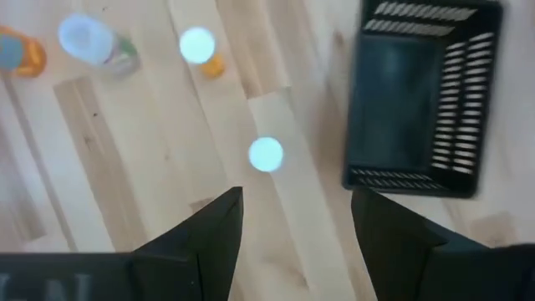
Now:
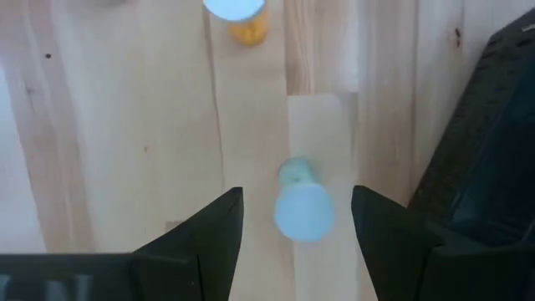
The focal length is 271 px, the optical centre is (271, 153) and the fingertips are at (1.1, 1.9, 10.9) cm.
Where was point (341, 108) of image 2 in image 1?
[282, 99]
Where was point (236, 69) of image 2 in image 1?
[211, 92]
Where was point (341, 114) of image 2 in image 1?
[283, 103]
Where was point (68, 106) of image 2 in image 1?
[112, 143]
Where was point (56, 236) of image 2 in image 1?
[117, 228]
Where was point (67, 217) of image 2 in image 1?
[122, 214]
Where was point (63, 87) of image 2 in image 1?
[107, 131]
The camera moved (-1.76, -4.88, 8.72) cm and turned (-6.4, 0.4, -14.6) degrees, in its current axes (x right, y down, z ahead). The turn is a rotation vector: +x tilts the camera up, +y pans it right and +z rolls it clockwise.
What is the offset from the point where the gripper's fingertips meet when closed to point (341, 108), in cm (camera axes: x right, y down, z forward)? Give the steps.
In image 1: (282, 99)
Lens distortion: small
Without the rotation = (282, 99) rotated by (6.4, -0.4, 14.6) degrees = (298, 72)
Disparity in x = 298 - 341 = -43 px
Pixels from centre = 298 - 271 = 27 px
Depth = (focal length · move right - pixels from centre · move ahead) / disparity = (271 · (-1.76) - 27 · 8.72) / (-43) = (-476.96 - 235.44) / (-43) = -712.4 / (-43) = 16.6 cm
Right of the camera = (x - centre x) · depth / focal length = (341 - 271) · 16.6 / 271 = 4.3 cm
Down from the camera = (y - centre y) · depth / focal length = (108 - 153) · 16.6 / 271 = -2.8 cm
Offset = (right, down, depth) - fingertips = (4.3, -2.8, 16.6) - (1.1, 1.9, 10.9) = (3.2, -4.7, 5.7) cm
Would closing now pinch that exact spot? no
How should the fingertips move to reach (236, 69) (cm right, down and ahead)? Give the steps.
In image 1: (211, 92)
Lens distortion: small
Without the rotation = (211, 92) rotated by (6.4, -0.4, 14.6) degrees = (229, 45)
Disparity in y = 45 - 69 = -24 px
Pixels from centre = 45 - 153 = -108 px
Depth = (focal length · move down - pixels from centre · move ahead) / disparity = (271 · (-4.88) - (-108) · 8.72) / (-24) = (-1322.48 - (-941.76)) / (-24) = -380.72 / (-24) = 15.9 cm
Right of the camera = (x - centre x) · depth / focal length = (236 - 271) · 15.9 / 271 = -2.1 cm
Down from the camera = (y - centre y) · depth / focal length = (69 - 153) · 15.9 / 271 = -4.9 cm
Offset = (right, down, depth) - fingertips = (-2.1, -4.9, 15.9) - (1.1, 1.9, 10.9) = (-3.2, -6.8, 5.0) cm
Would closing now pinch that exact spot? no
